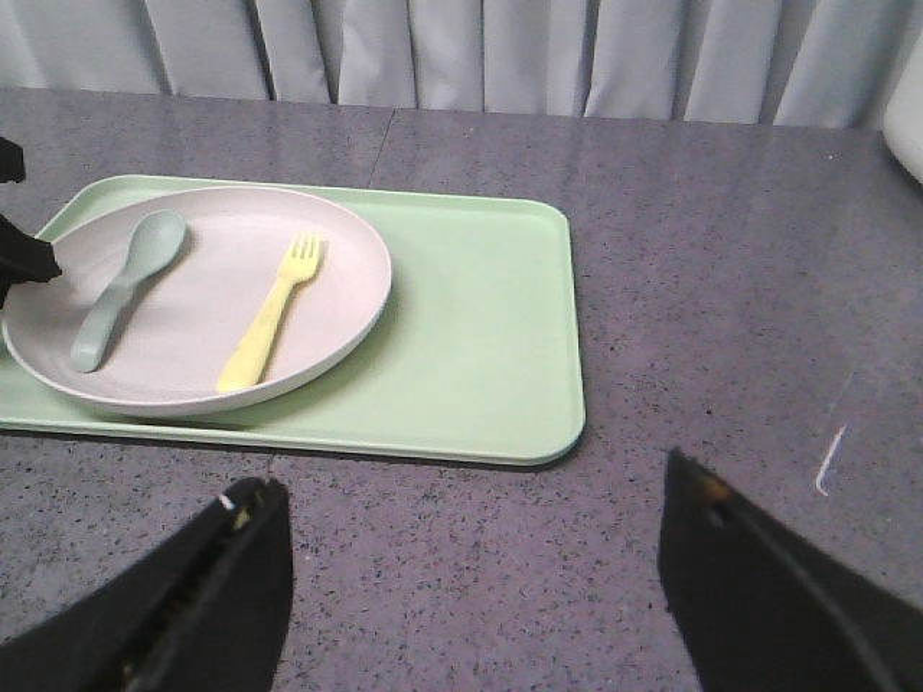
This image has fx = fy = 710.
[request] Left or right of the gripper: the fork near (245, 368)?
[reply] left
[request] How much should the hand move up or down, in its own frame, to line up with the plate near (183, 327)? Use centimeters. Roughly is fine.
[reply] down: 8cm
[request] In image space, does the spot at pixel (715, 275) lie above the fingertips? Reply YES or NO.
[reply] YES
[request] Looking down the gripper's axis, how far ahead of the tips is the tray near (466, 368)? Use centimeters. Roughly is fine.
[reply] 29cm
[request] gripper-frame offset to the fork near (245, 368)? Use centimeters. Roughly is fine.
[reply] left: 13cm, down: 9cm, forward: 28cm
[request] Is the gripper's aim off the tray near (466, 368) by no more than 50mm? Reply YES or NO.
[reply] NO
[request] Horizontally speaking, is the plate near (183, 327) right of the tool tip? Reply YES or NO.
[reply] NO
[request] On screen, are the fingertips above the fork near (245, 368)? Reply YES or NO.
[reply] NO
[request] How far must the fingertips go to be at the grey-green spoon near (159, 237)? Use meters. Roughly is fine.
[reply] 0.44m
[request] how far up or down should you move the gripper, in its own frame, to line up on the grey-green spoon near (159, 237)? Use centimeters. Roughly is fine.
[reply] down: 4cm
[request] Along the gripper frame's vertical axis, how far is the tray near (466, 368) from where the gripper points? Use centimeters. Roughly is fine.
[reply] down: 10cm
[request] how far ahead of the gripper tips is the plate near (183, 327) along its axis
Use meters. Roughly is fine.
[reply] 0.32m
